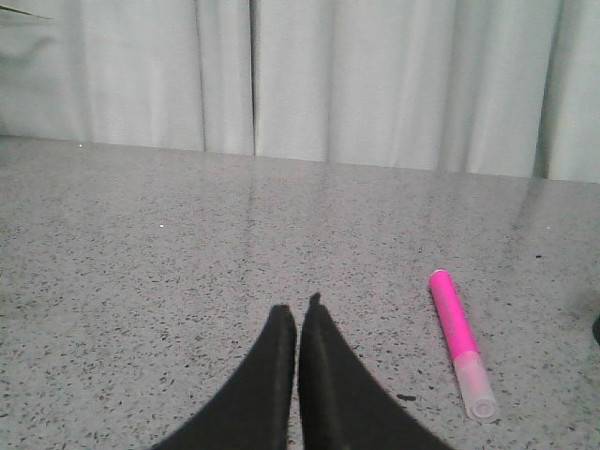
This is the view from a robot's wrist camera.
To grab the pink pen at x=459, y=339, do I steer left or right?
right
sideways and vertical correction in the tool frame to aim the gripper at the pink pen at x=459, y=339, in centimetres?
right by 9.2, down by 9.2
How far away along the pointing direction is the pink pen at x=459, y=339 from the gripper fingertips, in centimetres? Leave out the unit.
12.2
